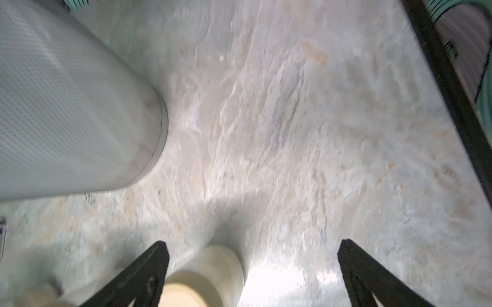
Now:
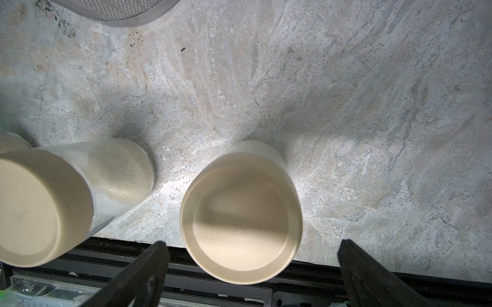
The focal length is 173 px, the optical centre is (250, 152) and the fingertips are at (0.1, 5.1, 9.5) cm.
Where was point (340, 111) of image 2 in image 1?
[269, 205]
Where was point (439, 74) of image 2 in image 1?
[326, 161]
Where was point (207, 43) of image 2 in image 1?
[173, 184]
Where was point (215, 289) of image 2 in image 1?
out of view
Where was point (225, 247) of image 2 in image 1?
out of view
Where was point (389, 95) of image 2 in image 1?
[299, 184]
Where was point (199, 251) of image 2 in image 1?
out of view
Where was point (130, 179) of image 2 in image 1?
out of view
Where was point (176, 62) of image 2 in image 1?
[156, 201]
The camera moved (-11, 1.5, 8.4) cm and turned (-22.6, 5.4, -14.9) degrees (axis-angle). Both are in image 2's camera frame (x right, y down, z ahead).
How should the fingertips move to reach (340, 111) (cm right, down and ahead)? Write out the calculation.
In image 1: (269, 205)
Lens distortion: small
Corrected for the turn = (269, 205) rotated by (22.6, -5.4, 14.9) degrees = (247, 137)
Disparity in x = 247 − 340 = -93 px
Pixels from centre = 247 − 250 = -3 px
Depth = (focal length × move right − pixels from centre × move ahead) / disparity = (173 × (-11) − (-3) × 8.4) / (-93) = (-1903 − (-25.2)) / (-93) = -1877.8 / (-93) = 20.2 cm
Right of the camera ≈ 10.5 cm
Down from the camera ≈ -4.3 cm
Offset = (right, down, depth) − fingertips = (10.5, -4.3, 20.2) − (0.1, 5.1, 9.5) = (10.4, -9.4, 10.7) cm
Between the fingers? no
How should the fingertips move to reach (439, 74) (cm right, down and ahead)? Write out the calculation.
In image 1: (326, 161)
Lens distortion: small
Corrected for the turn = (326, 161) rotated by (22.6, -5.4, 14.9) degrees = (314, 110)
Disparity in x = 314 − 439 = -125 px
Pixels from centre = 314 − 250 = 64 px
Depth = (focal length × move right − pixels from centre × move ahead) / disparity = (173 × (-11) − 64 × 8.4) / (-125) = (-1903 − 537.6) / (-125) = -2440.6 / (-125) = 19.5 cm
Right of the camera ≈ 21.4 cm
Down from the camera ≈ -8.3 cm
Offset = (right, down, depth) − fingertips = (21.4, -8.3, 19.5) − (0.1, 5.1, 9.5) = (21.3, -13.4, 10.0) cm
Between the fingers? no
